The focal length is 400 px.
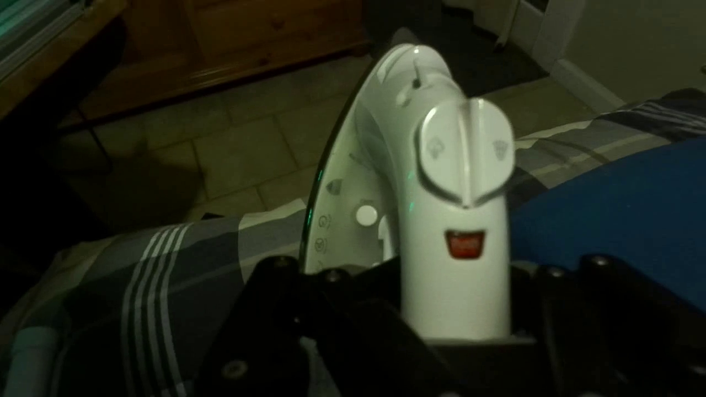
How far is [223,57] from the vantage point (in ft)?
5.15

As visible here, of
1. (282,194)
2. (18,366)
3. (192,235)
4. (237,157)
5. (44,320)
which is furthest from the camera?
(237,157)

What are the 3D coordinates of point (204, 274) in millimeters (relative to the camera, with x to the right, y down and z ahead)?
(-127, 62, 340)

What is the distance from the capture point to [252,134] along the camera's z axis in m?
1.47

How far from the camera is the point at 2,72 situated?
0.46 m

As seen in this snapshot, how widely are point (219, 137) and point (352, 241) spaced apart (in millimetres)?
1380

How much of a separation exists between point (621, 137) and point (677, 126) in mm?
73

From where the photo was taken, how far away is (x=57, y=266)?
482 millimetres

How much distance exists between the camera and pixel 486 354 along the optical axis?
0.299 feet

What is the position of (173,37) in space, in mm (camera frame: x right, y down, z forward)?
(-645, -583, 1436)

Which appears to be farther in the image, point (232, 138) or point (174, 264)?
point (232, 138)

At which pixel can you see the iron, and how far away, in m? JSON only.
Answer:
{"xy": [441, 220], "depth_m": 0.123}

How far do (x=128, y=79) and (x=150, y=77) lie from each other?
7.2 cm

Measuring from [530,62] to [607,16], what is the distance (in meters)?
0.38

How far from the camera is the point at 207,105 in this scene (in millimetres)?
1584

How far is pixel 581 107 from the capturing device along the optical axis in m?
1.56

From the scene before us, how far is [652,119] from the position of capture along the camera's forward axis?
48.5 centimetres

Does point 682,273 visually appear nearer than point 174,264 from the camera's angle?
Yes
